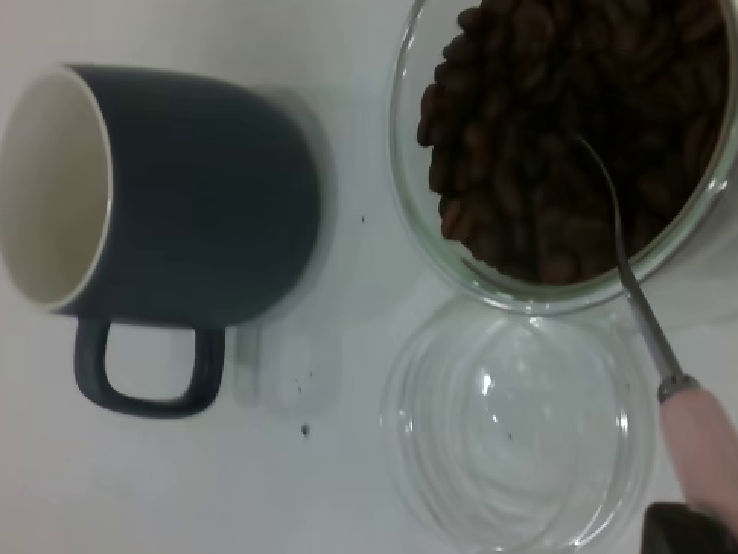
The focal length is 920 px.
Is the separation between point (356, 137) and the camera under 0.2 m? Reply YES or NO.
NO
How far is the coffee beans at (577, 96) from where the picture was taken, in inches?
8.3 in
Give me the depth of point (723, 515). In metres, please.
0.124 m
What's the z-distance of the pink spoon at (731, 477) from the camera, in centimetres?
12.9 cm
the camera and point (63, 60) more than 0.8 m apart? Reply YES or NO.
NO
